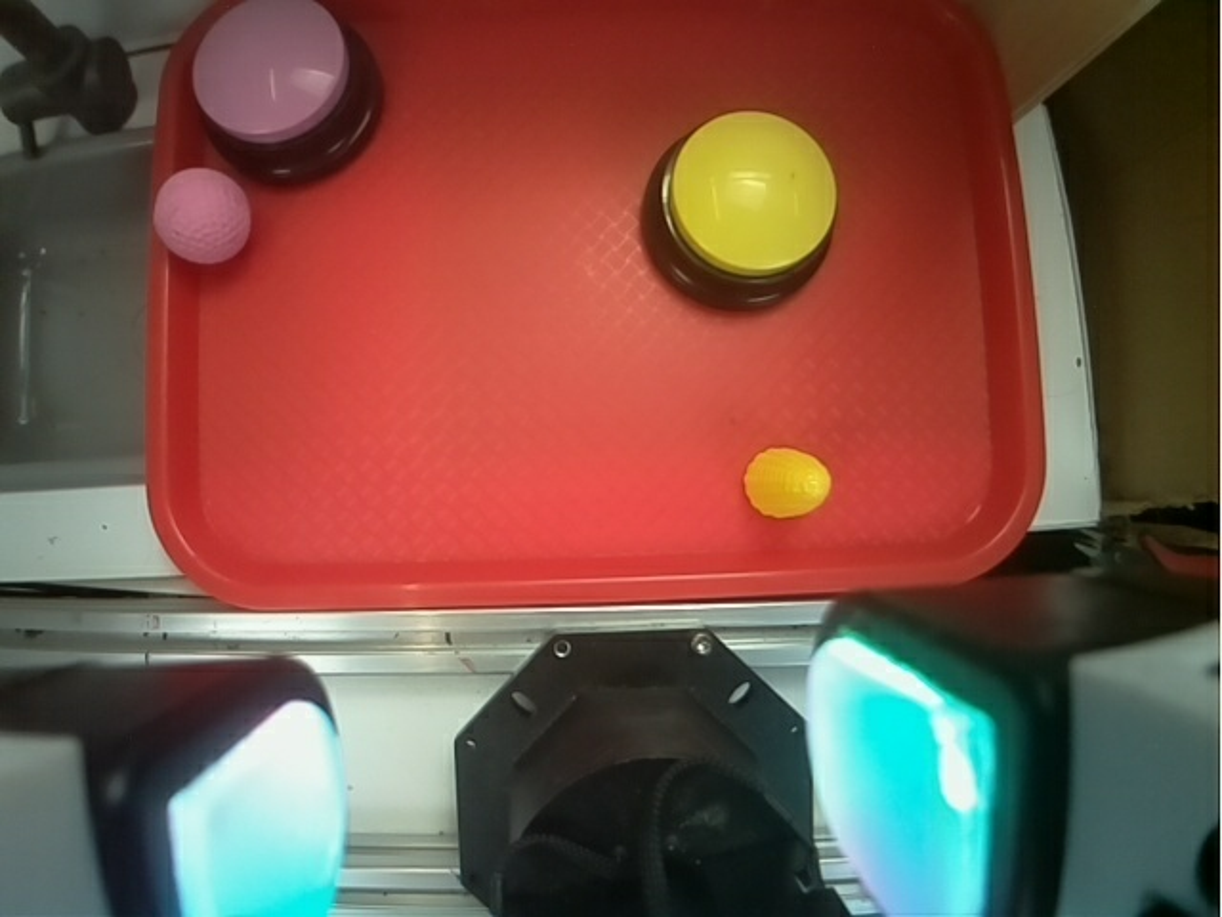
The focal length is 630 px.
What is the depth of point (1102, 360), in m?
0.303
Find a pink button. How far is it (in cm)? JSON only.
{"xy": [281, 75], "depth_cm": 26.3}
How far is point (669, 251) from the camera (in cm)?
28.4
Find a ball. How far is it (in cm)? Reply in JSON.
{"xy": [199, 214], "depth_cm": 26.0}
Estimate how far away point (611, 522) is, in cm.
29.3
